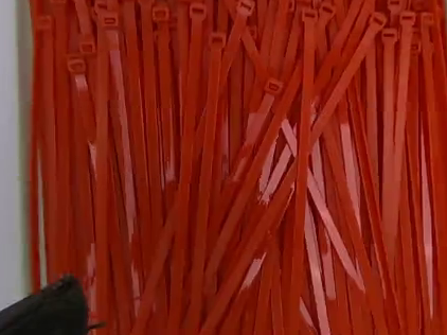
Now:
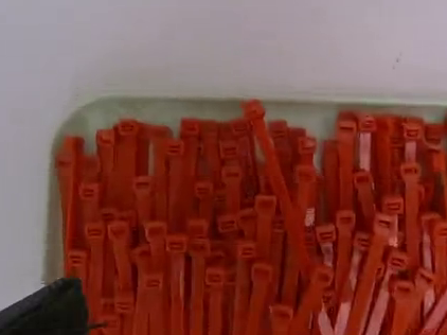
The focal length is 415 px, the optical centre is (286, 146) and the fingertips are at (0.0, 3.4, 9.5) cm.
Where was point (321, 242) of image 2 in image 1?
out of view
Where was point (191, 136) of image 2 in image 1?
out of view
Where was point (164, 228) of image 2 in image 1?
out of view
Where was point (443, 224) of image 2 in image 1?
out of view
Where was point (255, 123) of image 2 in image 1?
out of view
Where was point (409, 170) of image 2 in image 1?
out of view
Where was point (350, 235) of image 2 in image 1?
out of view
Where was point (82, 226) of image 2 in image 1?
out of view
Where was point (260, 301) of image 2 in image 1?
[198, 34]
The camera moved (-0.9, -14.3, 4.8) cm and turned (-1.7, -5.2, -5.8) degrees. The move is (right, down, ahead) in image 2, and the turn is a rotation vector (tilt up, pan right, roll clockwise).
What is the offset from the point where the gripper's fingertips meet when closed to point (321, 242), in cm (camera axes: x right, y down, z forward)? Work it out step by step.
Same point in image 1: out of view, so can't triangulate
Depth by eye ≈ 18.9 cm
Right of the camera = (x - centre x) · depth / focal length = (321 - 286) · 18.9 / 415 = 1.6 cm
Down from the camera = (y - centre y) · depth / focal length = (242 - 146) · 18.9 / 415 = 4.4 cm
Offset = (right, down, depth) - fingertips = (1.6, 4.4, 18.9) - (0.0, 3.4, 9.5) = (1.6, 1.0, 9.4) cm
Between the fingers? no
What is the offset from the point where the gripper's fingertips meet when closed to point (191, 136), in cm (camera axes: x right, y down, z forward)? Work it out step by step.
Same point in image 1: out of view, so can't triangulate
Depth by eye ≈ 20.0 cm
Right of the camera = (x - centre x) · depth / focal length = (191 - 286) · 20.0 / 415 = -4.6 cm
Down from the camera = (y - centre y) · depth / focal length = (136 - 146) · 20.0 / 415 = -0.5 cm
Offset = (right, down, depth) - fingertips = (-4.6, -0.5, 20.0) - (0.0, 3.4, 9.5) = (-4.6, -3.9, 10.5) cm
Between the fingers? no
